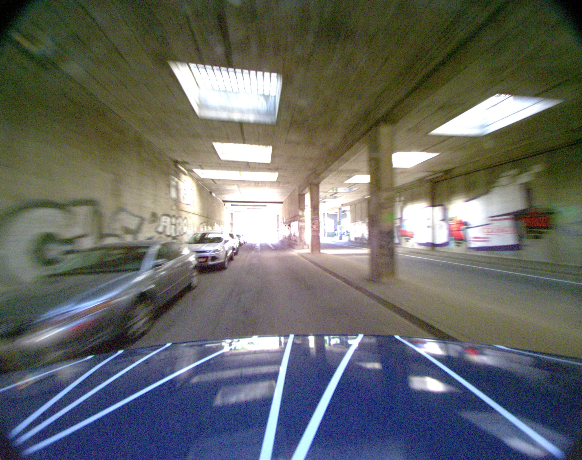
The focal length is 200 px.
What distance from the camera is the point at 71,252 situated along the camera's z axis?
4.54 m

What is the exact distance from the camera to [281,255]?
13513mm

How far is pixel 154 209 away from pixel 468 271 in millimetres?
12732

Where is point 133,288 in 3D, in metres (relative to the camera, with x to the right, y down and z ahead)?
(-2.43, 0.86, 3.13)

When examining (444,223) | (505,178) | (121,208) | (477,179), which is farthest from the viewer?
(444,223)

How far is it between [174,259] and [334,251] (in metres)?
12.2

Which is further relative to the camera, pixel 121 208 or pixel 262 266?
pixel 262 266

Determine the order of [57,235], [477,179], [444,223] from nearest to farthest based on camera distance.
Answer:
[57,235] → [477,179] → [444,223]

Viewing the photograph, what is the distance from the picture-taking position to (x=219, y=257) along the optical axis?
795cm

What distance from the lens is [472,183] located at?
36.3ft

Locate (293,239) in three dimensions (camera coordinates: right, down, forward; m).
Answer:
(0.13, 0.70, 18.39)

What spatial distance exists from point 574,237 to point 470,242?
3.79m

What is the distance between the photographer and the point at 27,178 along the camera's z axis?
3706mm

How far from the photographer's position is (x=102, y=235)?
5431mm

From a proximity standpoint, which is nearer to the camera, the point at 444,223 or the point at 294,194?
the point at 444,223

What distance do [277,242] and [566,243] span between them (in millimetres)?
22902

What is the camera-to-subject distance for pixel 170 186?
9.69 meters

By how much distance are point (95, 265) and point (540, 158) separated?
15218mm

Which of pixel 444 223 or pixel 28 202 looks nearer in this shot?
pixel 28 202

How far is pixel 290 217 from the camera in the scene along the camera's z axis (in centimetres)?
2001

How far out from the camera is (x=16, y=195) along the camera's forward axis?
11.5 ft

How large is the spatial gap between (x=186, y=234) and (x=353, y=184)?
1146 cm

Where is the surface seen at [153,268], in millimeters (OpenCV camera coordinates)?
(-2632, 690, 3876)
